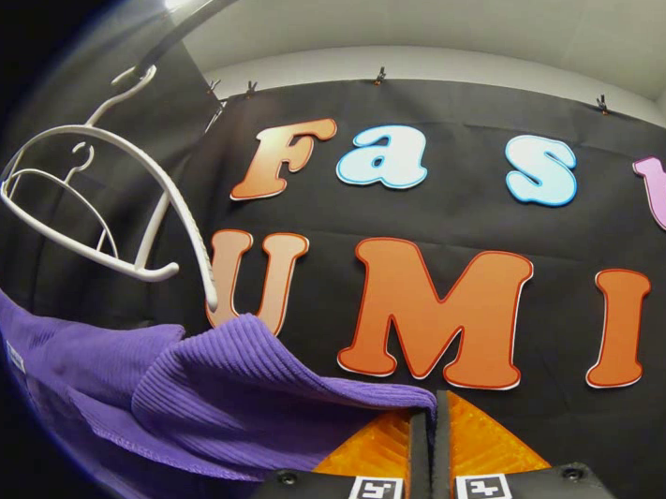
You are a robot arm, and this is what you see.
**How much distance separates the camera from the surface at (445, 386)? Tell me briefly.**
Close to 0.491 m.

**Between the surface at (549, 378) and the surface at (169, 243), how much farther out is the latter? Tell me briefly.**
by 0.459 m

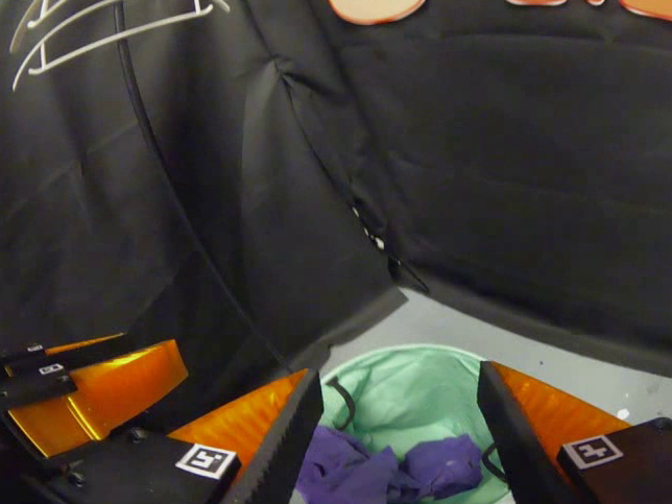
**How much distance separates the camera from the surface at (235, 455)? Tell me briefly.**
Close to 0.073 m.

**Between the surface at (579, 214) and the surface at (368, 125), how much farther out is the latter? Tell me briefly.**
by 0.274 m

